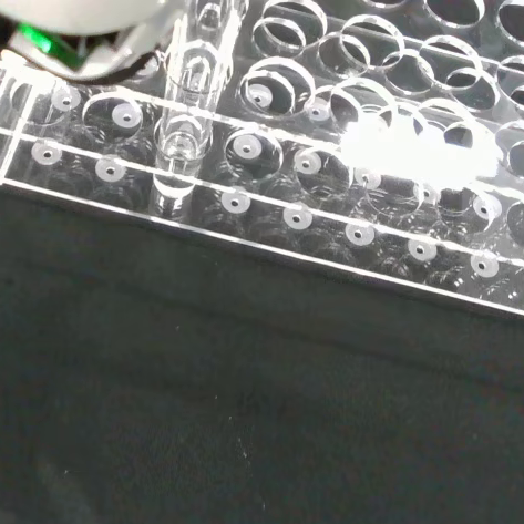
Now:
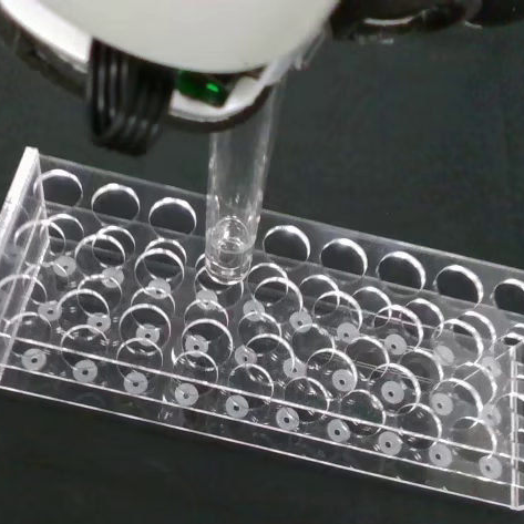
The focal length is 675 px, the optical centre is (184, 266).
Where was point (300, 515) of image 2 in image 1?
[372, 324]
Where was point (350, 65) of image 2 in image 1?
out of view
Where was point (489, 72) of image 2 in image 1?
out of view
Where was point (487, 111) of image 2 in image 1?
out of view
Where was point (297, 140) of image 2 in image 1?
out of view
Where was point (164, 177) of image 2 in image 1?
out of view
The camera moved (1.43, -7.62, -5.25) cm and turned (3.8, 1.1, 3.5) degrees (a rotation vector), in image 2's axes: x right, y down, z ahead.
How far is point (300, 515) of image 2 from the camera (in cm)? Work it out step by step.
Match in image 1: (372, 324)
Lens distortion: small
With the camera's turn undone = (372, 324) rotated by (-3.8, -1.1, -3.5) degrees = (364, 358)
Shift in y = 358 − 515 = -157 px
Pixels from centre = 358 − 266 = 92 px
Depth = (focal length × move down − pixels from centre × move ahead) ÷ shift = (675 × (-7.62) − 92 × (-5.25)) ÷ (-157) = (-5143.5 − (-483)) ÷ (-157) = -4660.5 ÷ (-157) = 29.7 cm
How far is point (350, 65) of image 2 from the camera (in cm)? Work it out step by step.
Match in image 1: out of view, so can't triangulate
Depth by eye ≈ 42.4 cm
